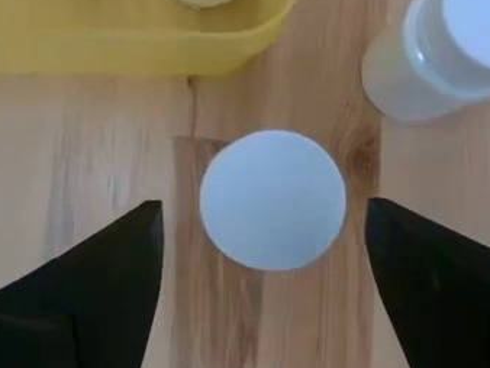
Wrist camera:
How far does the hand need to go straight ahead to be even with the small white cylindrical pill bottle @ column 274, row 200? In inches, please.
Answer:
That'd be 0.3 in.
